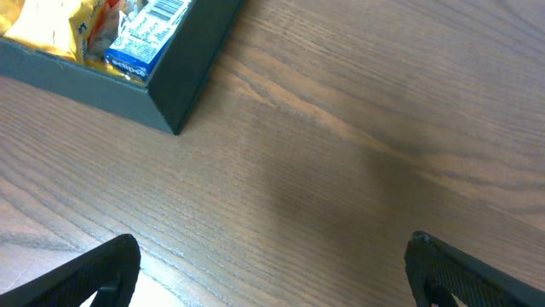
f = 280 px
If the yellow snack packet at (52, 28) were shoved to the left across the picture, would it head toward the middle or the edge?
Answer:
The edge.
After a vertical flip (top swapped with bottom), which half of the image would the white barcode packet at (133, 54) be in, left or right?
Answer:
Left.
